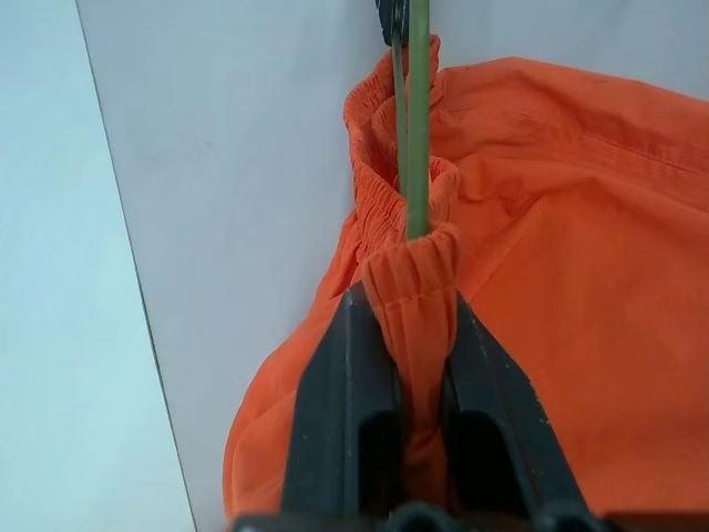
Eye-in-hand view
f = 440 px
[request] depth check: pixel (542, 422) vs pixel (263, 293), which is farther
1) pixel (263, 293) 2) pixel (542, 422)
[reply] 1
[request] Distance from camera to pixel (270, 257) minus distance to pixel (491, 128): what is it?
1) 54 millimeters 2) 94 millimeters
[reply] 1
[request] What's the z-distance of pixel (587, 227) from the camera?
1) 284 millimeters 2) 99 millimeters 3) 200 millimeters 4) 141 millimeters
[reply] 3
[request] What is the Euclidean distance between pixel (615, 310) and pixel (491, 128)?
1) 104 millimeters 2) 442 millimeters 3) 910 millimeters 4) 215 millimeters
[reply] 1
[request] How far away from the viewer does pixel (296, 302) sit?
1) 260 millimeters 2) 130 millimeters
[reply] 1
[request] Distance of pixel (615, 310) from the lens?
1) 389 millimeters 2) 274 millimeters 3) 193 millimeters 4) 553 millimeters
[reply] 3
